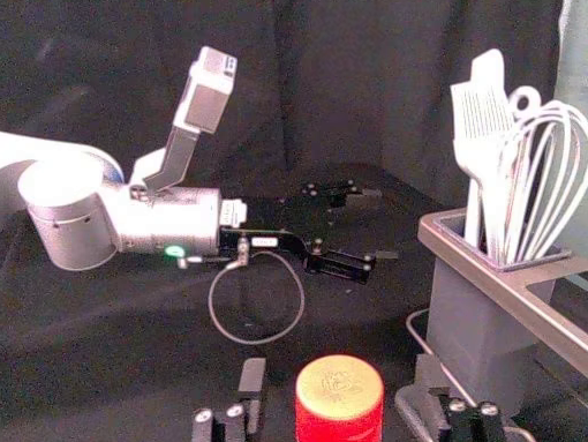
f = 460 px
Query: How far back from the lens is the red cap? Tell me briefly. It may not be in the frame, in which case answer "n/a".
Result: Around 141mm.
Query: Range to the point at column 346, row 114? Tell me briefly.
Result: That's 832mm.
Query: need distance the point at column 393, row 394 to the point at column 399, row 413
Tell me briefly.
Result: ~20mm
